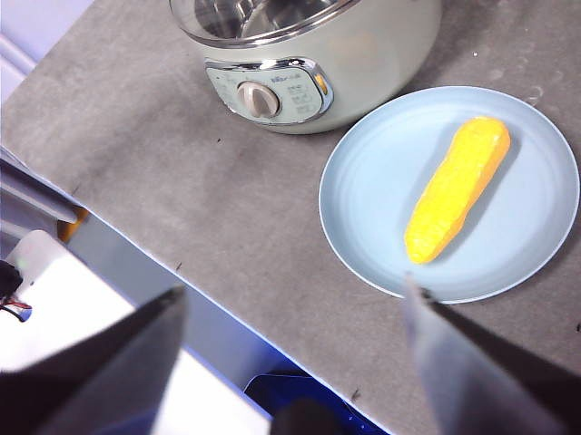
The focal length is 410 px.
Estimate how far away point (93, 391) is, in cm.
7.9
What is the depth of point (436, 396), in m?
0.11
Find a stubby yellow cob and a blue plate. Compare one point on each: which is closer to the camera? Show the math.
Stubby yellow cob: at (481, 142), depth: about 32.0 cm
Blue plate: at (379, 168), depth: about 38.4 cm
Compare the depths: 32.0 < 38.4
Closer to the camera: stubby yellow cob
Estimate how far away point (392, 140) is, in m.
0.39
